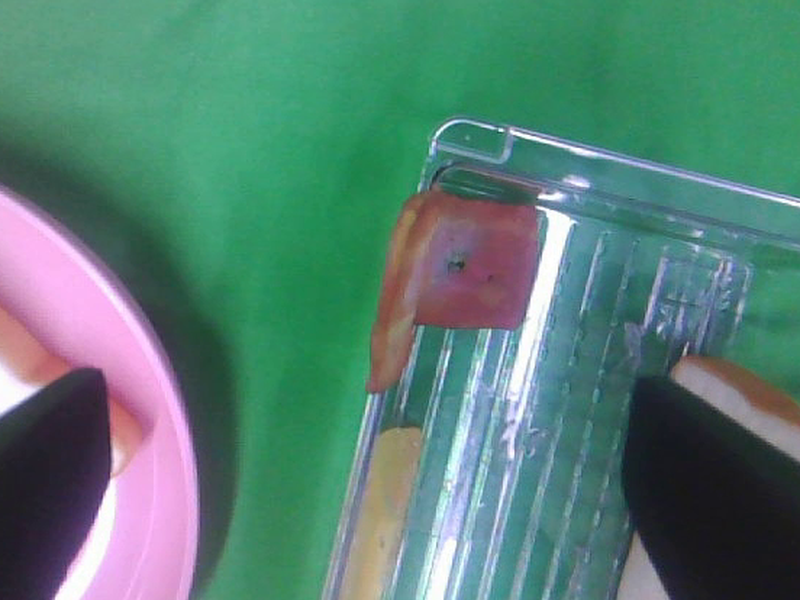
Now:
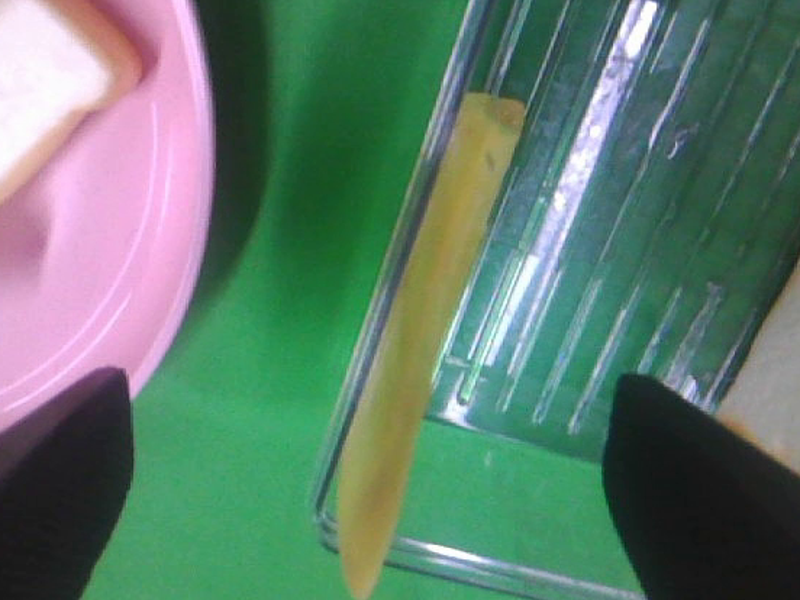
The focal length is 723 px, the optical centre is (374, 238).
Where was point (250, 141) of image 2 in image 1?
[222, 477]
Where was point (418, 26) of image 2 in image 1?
[339, 383]
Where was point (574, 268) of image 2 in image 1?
[475, 545]
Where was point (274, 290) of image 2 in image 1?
[244, 590]
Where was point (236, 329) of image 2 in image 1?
out of view
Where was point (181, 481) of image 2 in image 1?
out of view
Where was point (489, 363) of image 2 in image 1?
out of view
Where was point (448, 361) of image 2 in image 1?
out of view
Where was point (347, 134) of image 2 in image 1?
[294, 462]
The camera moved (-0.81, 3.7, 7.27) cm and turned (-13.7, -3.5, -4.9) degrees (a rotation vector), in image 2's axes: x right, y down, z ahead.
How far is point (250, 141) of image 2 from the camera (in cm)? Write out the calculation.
Same point in image 1: (222, 477)
Lens distortion: small
Without the rotation = (222, 477) rotated by (13.7, 3.5, 4.9) degrees = (262, 284)
Disparity in y = 284 - 141 = 143 px
Pixels from centre = 284 - 238 = 46 px
Depth = (focal length · move down - pixels from centre · move ahead) / disparity = (723 · 3.7 - 46 · 7.27) / 143 = (2675.1 - 334.42) / 143 = 2340.68 / 143 = 16.4 cm
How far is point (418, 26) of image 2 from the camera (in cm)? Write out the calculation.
Same point in image 1: (339, 383)
Lens distortion: small
Without the rotation = (339, 383) rotated by (13.7, 3.5, 4.9) degrees = (379, 207)
Disparity in y = 207 - 26 = 181 px
Pixels from centre = 207 - 238 = -31 px
Depth = (focal length · move down - pixels from centre · move ahead) / disparity = (723 · 3.7 - (-31) · 7.27) / 181 = (2675.1 - (-225.37)) / 181 = 2900.47 / 181 = 16.0 cm
